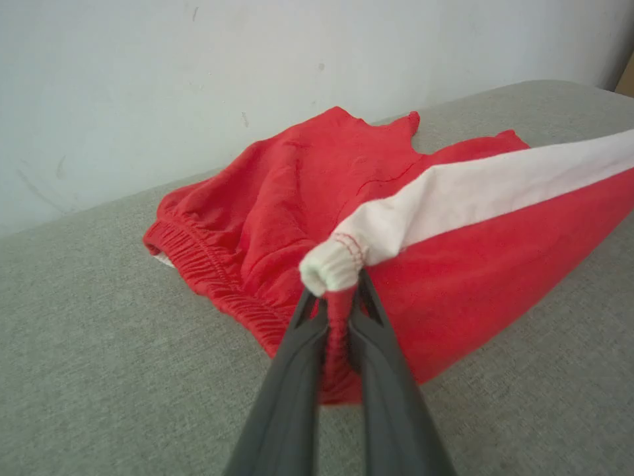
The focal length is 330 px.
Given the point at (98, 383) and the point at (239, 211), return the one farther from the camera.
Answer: The point at (239, 211).
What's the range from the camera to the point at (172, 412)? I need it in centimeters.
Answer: 14.7 centimeters.
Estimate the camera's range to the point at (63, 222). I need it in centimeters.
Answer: 29.6 centimeters.
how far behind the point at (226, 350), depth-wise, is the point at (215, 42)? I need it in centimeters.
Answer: 22.2 centimeters.
